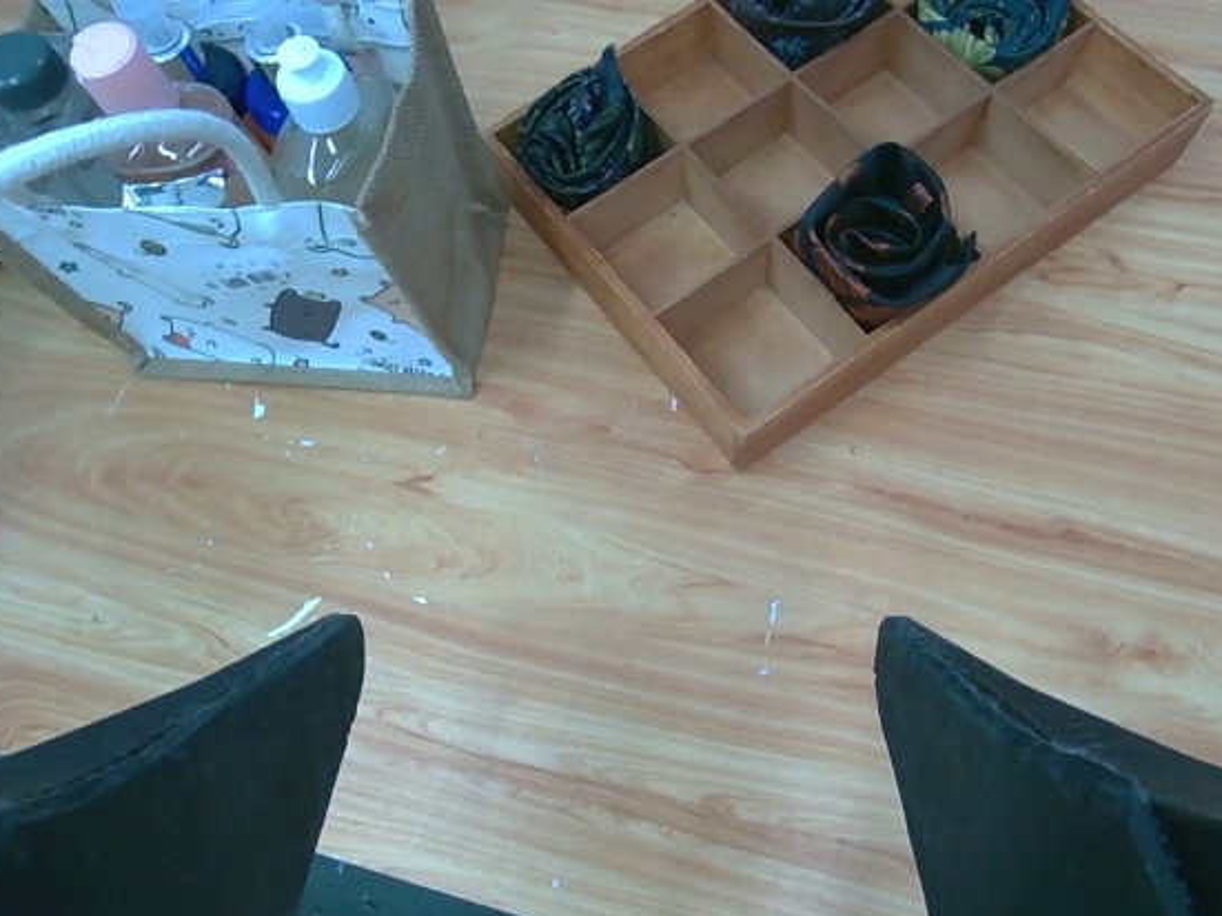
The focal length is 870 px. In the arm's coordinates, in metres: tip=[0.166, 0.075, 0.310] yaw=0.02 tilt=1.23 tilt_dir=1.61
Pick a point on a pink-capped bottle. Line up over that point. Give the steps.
Pink-capped bottle: at (182, 176)
Spot straight below the gripper: (677, 781)
Gap right in the image ≈ -0.215 m
Gap up in the image ≈ 0.249 m
Image right, in the arm's axes = (cos(yaw), sin(yaw)) = (cos(0.02), sin(0.02)) = (1.000, 0.020)
Image up, in the arm's axes = (-sin(yaw), cos(yaw)) = (-0.020, 1.000)
Move = gap right × image right + gap up × image up = -0.215 × (1.000, 0.020) + 0.249 × (-0.020, 1.000) = (-0.220, 0.245) m
Target = tip + move = (0.166, 0.075) + (-0.220, 0.245) = (-0.054, 0.320) m
Distance to move = √((-0.220)² + 0.245²) = 0.329 m
Lined up before the move (within 0.02 m)? 0.329 ≥ 0.02, so no
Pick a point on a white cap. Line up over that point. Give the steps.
White cap: at (316, 87)
Spot straight below the gripper: (677, 781)
Gap right in the image ≈ -0.146 m
Gap up in the image ≈ 0.270 m
Image right, in the arm's axes = (cos(yaw), sin(yaw)) = (cos(0.02), sin(0.02)) = (1.000, 0.020)
Image up, in the arm's axes = (-sin(yaw), cos(yaw)) = (-0.020, 1.000)
Move = gap right × image right + gap up × image up = -0.146 × (1.000, 0.020) + 0.270 × (-0.020, 1.000) = (-0.151, 0.267) m
Target = tip + move = (0.166, 0.075) + (-0.151, 0.267) = (0.015, 0.342) m
Distance to move = √((-0.151)² + 0.267²) = 0.307 m
Lined up before the move (within 0.02 m)? 0.307 ≥ 0.02, so no
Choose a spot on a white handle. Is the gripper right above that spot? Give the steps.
White handle: at (29, 160)
Spot straight below the gripper: (677, 781)
Gap right in the image ≈ -0.206 m
Gap up in the image ≈ 0.181 m
Image right, in the arm's axes = (cos(yaw), sin(yaw)) = (cos(0.02), sin(0.02)) = (1.000, 0.020)
Image up, in the arm's axes = (-sin(yaw), cos(yaw)) = (-0.020, 1.000)
Move = gap right × image right + gap up × image up = -0.206 × (1.000, 0.020) + 0.181 × (-0.020, 1.000) = (-0.210, 0.177) m
Target = tip + move = (0.166, 0.075) + (-0.210, 0.177) = (-0.044, 0.252) m
Distance to move = √((-0.210)² + 0.177²) = 0.275 m
Lined up (within 0.02 m)? 0.275 ≥ 0.02, so no
